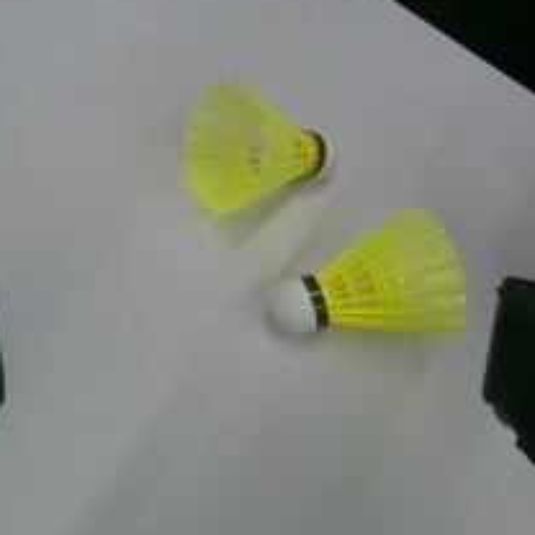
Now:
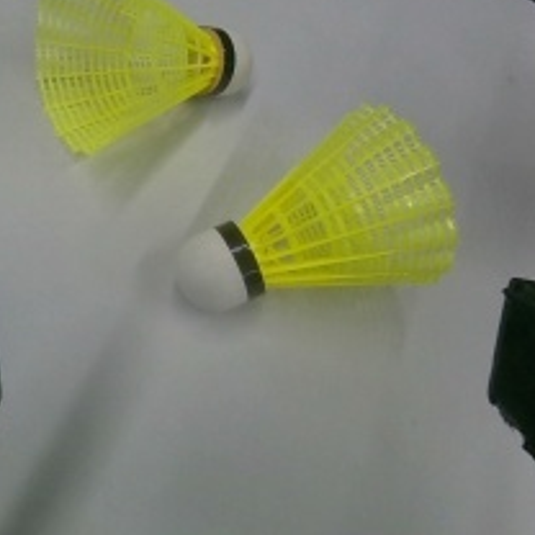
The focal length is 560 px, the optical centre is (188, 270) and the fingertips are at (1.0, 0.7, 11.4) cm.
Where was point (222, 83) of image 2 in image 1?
[314, 172]
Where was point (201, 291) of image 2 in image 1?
[285, 318]
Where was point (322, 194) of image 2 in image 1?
[376, 265]
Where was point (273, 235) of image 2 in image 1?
[339, 288]
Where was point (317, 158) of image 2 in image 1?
[375, 239]
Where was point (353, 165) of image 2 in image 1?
[400, 249]
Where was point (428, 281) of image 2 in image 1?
[445, 334]
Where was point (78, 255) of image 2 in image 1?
[201, 283]
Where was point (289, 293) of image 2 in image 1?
[345, 328]
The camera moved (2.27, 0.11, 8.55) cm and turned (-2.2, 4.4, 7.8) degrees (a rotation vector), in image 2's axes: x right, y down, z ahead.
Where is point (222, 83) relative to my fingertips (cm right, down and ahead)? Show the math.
Same point in image 1: (314, 172)
Lens distortion: small
Without the rotation = (314, 172) rotated by (2.2, -4.4, -7.8) degrees = (255, 138)
Parallax in y = 138 − 83 = 55 px
Pixels from centre = 138 − 270 = -132 px
Depth = (focal length × move down − pixels from centre × move ahead) / parallax = (560 × 0.11 − (-132) × 8.55) / 55 = (61.6 − (-1128.6)) / 55 = 1190.2 / 55 = 21.6 cm
Right of the camera = (x − centre x) × depth / focal length = (222 − 188) × 21.6 / 560 = 1.3 cm
Down from the camera = (y − centre y) × depth / focal length = (83 − 270) × 21.6 / 560 = -7.2 cm
Offset = (right, down, depth) − fingertips = (1.3, -7.2, 21.6) − (1.0, 0.7, 11.4) = (0.3, -7.9, 10.2) cm
Between the fingers? no
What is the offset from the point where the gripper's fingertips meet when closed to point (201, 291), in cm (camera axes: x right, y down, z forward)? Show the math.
Same point in image 1: (285, 318)
Lens distortion: small
Without the rotation = (285, 318) rotated by (2.2, -4.4, -7.8) degrees = (245, 286)
Parallax in x = 245 − 201 = 44 px
Pixels from centre = 245 − 188 = 57 px
Depth = (focal length × move right − pixels from centre × move ahead) / parallax = (560 × 2.27 − 57 × 8.55) / 44 = (1271.2 − 487.35) / 44 = 783.85 / 44 = 17.8 cm
Right of the camera = (x − centre x) × depth / focal length = (201 − 188) × 17.8 / 560 = 0.4 cm
Down from the camera = (y − centre y) × depth / focal length = (291 − 270) × 17.8 / 560 = 0.7 cm
Offset = (right, down, depth) − fingertips = (0.4, 0.7, 17.8) − (1.0, 0.7, 11.4) = (-0.6, 0.0, 6.4) cm
Between the fingers? no
